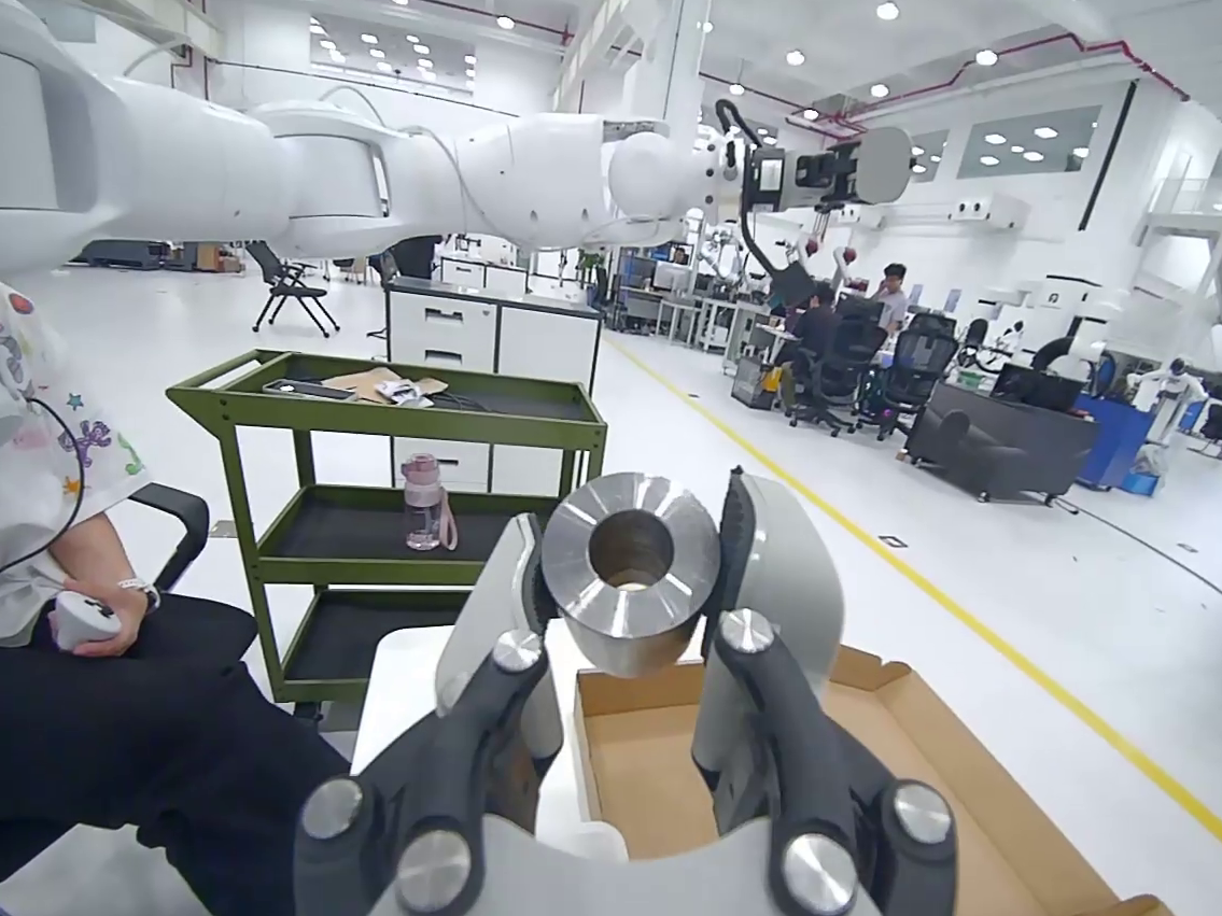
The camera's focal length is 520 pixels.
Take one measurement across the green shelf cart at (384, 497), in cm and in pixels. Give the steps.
True span ≈ 70.1 cm
Endpoints: (240, 548), (601, 421)
Span in pixels = sqrt((601 - 240)^2 + (548 - 421)^2) = 383 px
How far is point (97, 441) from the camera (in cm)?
59.7
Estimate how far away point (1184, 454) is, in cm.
539.1
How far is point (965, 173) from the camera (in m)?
5.910
